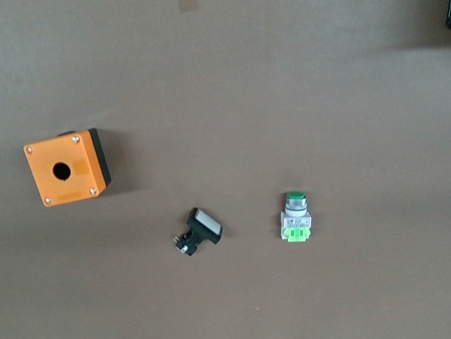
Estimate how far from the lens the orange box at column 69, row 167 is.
Somewhere near 46.5 centimeters.

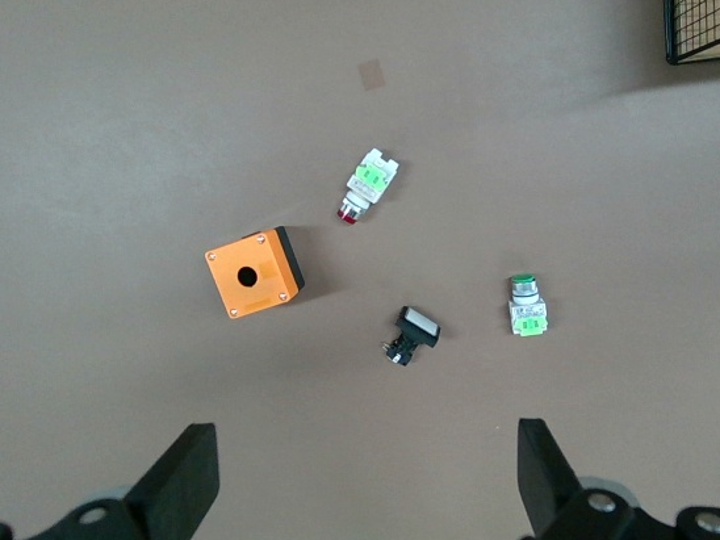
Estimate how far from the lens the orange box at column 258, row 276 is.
Somewhere near 53.4 centimeters.

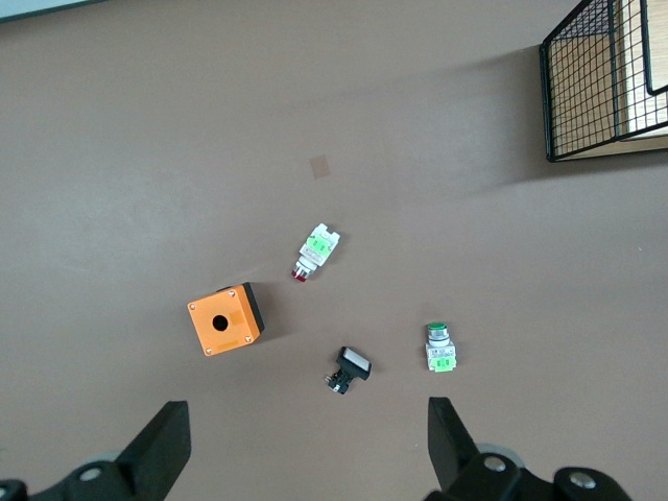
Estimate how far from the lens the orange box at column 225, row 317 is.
Somewhere near 53.8 centimeters.

